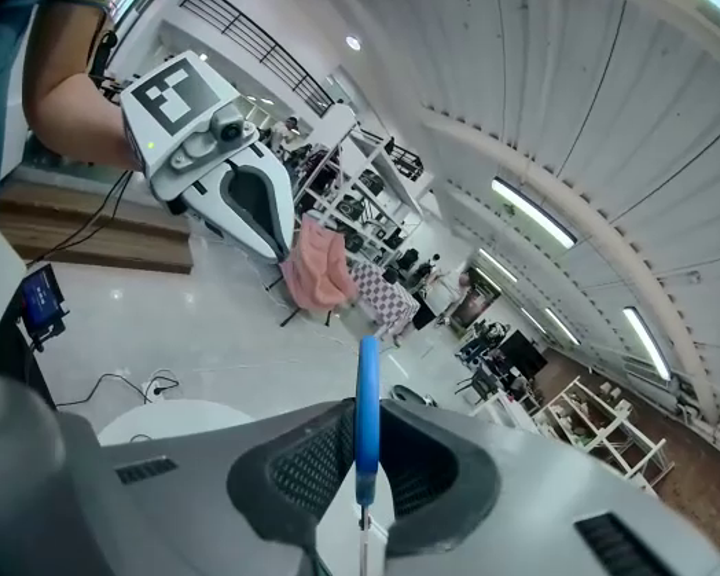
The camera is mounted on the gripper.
Input: Is it the spot at (540, 396) or the spot at (520, 186) that's closer to the camera?
Output: The spot at (520, 186)
Input: how far away is the spot at (385, 341) from the camera in this shot
Output: 501 cm
Input: The spot at (335, 106) and the spot at (261, 371): which of them is farther from the lens?
Output: The spot at (335, 106)
Input: For my depth test, please say which of the spot at (348, 117) and the spot at (437, 242) is the farther object.
Output: The spot at (348, 117)
Input: What distance separates the spot at (540, 396) from the spot at (520, 186)?
Output: 1002 cm
Input: Between the spot at (385, 341) and the spot at (348, 117), how far is it?
Output: 1333 cm
Input: Based on this photo, what's the distance between the spot at (261, 371) and the spot at (437, 242)?
Output: 862 cm
